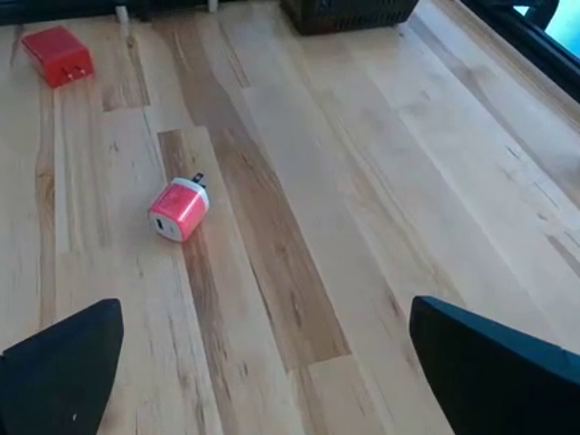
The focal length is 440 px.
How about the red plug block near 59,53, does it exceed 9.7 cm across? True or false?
False.

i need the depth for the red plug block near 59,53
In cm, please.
40.4 cm.

